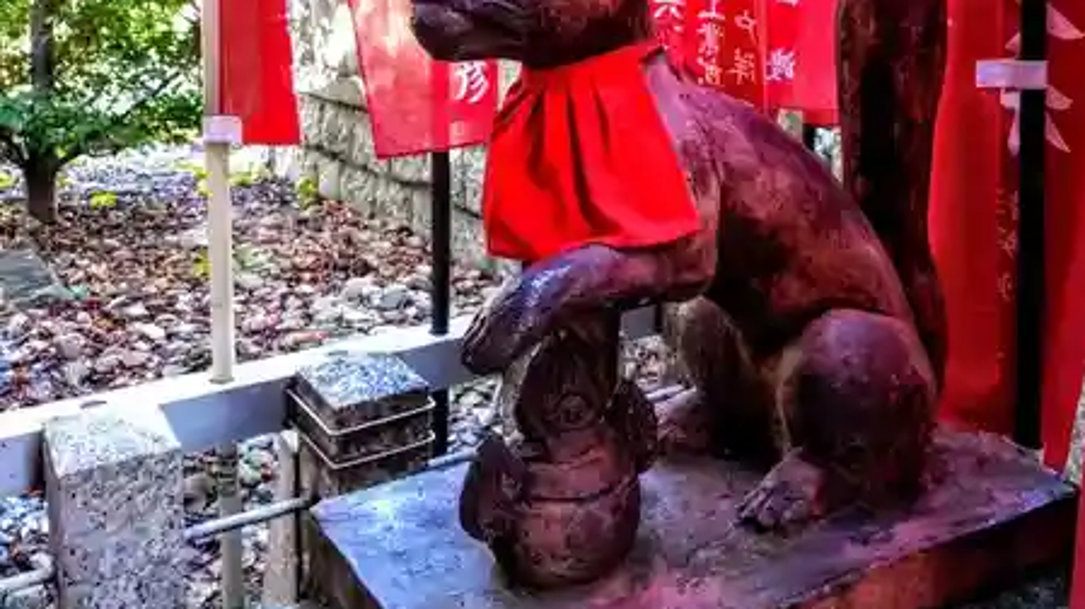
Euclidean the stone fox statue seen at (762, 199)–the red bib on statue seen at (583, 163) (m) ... 0.18
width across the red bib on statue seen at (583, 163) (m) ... 0.17
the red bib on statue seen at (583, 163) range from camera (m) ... 1.40
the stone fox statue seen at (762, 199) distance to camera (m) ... 1.48
